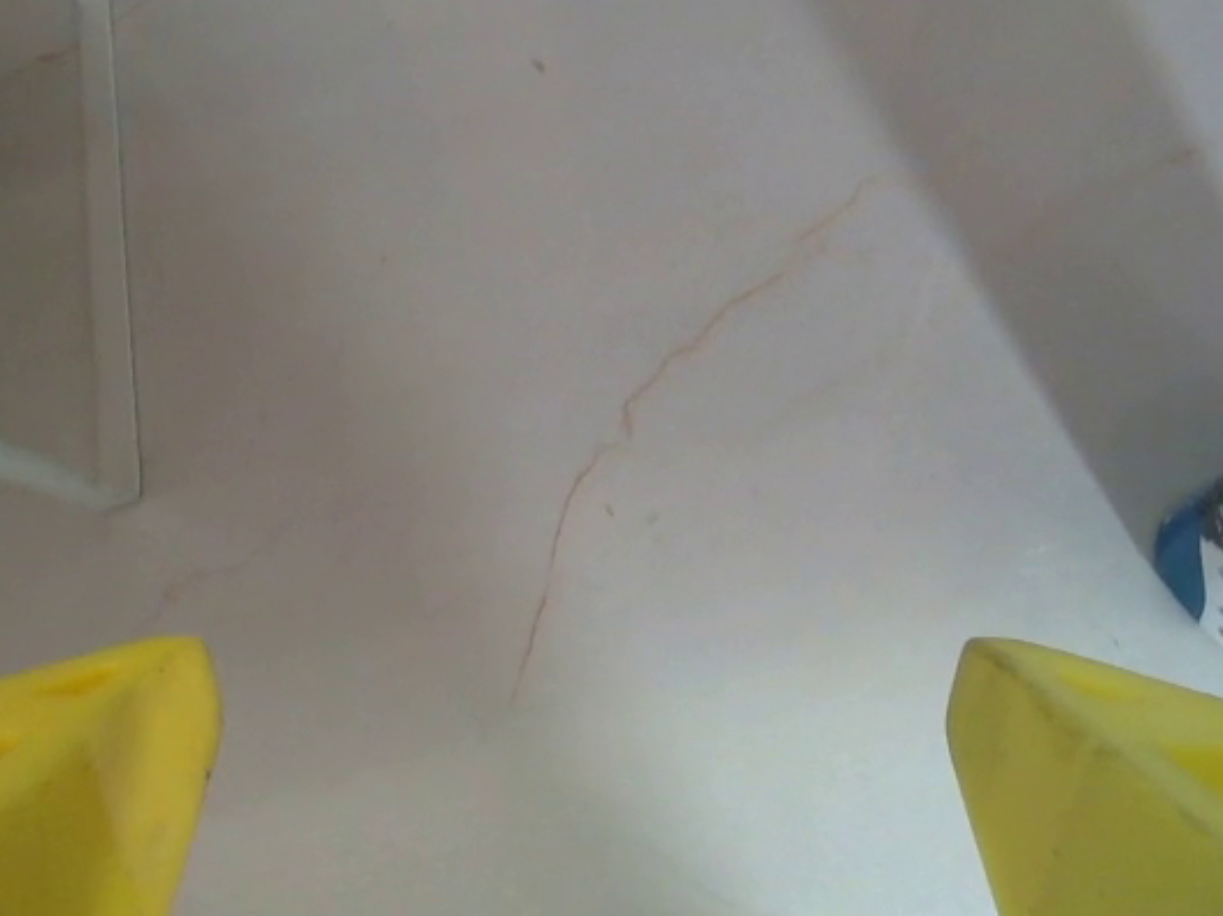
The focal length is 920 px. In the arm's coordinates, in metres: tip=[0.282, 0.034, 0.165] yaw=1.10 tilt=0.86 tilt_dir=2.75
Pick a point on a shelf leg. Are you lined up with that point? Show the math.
Shelf leg: pixel (101, 245)
Spot straight below the gripper: (635, 712)
Error right in the image ≈ -0.174 m
Error up in the image ≈ 0.144 m
Image right, in the arm's axes = (cos(yaw), sin(yaw)) = (cos(1.10), sin(1.10)) = (0.454, 0.891)
Image up, in the arm's axes = (-sin(yaw), cos(yaw)) = (-0.891, 0.454)
Move = error right * image right + error up * image up = -0.174 * (0.454, 0.891) + 0.144 * (-0.891, 0.454) = (-0.207, -0.090) m
Target = tip + move = (0.282, 0.034) + (-0.207, -0.090) = (0.075, -0.056) m
Length of the move = sqrt((-0.207)^2 + (-0.090)^2) = 0.226 m
Lined up (within 0.02 m)? 0.226 >= 0.02, so no
